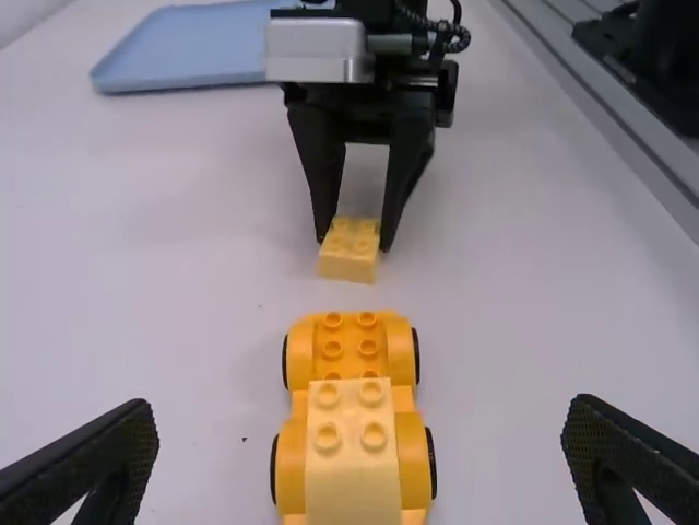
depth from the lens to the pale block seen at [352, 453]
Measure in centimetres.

Approximately 15 cm.

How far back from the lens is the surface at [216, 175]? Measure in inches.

The camera is 13 in from the surface at [216, 175].

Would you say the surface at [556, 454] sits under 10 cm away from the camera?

no

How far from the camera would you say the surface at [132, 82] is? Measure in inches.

Maybe 17 in.

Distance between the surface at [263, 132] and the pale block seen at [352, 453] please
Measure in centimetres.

Approximately 31 cm.

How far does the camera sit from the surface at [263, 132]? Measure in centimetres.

38 cm or so.

